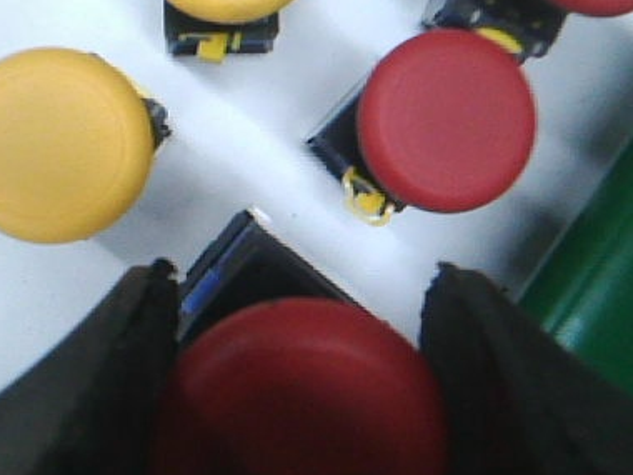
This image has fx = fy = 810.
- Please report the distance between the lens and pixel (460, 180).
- 16.9 cm from the camera.
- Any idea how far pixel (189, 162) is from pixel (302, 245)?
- 4.1 cm
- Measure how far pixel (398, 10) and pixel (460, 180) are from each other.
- Somewhere around 9.0 cm.
